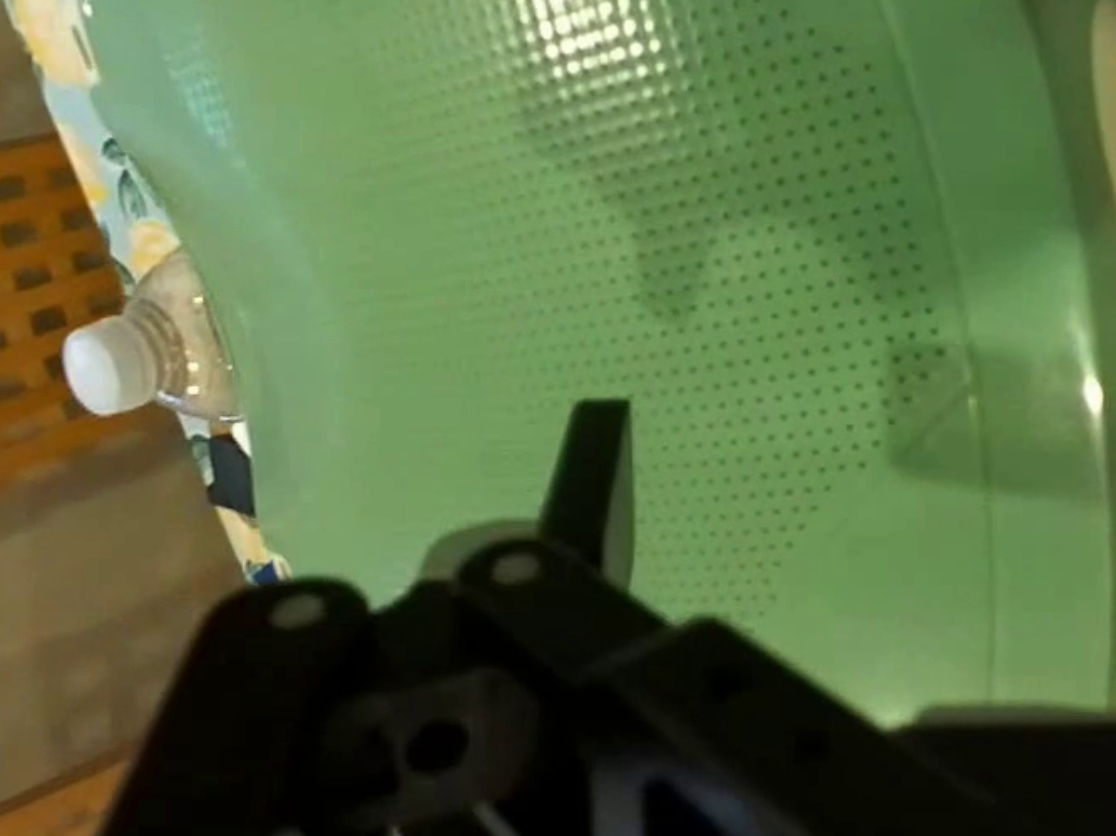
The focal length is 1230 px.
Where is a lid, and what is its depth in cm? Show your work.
Position in the image: (114, 375)
Edges: (88, 325), (130, 408)
Apparent size = sqrt((130 - 88)**2 + (408 - 325)**2) = 93 px
True size ~ 2.8 cm
Depth = focal length * true size / apparent size = 1230 * 2.8 / 93 = 37.0 cm
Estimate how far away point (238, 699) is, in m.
0.10
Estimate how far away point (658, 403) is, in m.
0.20
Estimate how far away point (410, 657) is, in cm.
11.1
